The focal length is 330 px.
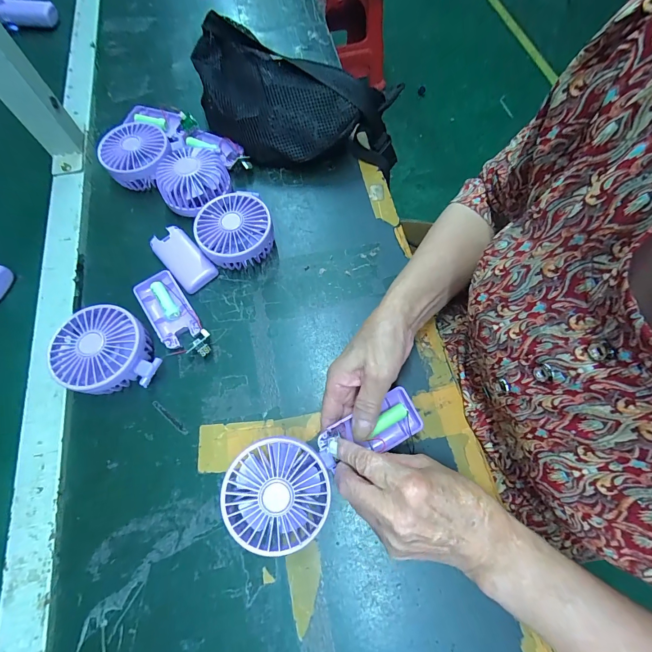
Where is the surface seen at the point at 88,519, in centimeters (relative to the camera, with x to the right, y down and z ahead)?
(-21.6, 17.6, 30.0)

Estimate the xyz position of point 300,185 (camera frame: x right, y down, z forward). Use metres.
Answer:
(-0.035, -0.190, 0.447)

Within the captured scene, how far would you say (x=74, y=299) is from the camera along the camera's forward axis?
0.386 metres

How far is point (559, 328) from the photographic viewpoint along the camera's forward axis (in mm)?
218

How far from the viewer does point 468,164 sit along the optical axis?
1551 millimetres

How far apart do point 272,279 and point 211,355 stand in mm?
111

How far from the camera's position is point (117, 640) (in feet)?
0.885

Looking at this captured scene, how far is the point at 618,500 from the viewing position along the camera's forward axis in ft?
0.614

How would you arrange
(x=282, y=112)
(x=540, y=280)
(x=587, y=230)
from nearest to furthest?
(x=587, y=230), (x=540, y=280), (x=282, y=112)

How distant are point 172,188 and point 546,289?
406 mm

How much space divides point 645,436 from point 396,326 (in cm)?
16.4

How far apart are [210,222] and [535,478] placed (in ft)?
1.273

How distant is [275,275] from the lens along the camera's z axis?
394mm

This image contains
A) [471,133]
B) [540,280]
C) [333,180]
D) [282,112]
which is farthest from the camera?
[471,133]

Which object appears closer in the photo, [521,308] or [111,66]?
[521,308]

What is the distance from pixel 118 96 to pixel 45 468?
1.781 ft

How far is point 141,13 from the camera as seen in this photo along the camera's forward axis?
589 millimetres

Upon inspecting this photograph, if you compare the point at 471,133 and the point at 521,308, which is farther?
the point at 471,133

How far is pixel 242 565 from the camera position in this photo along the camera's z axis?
0.936ft

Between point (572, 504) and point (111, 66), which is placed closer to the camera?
point (572, 504)

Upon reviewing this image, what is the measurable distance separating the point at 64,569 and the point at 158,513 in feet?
0.278

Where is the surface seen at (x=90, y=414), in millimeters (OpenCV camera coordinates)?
(-240, 90, 337)

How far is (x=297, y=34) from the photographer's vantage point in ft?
1.885
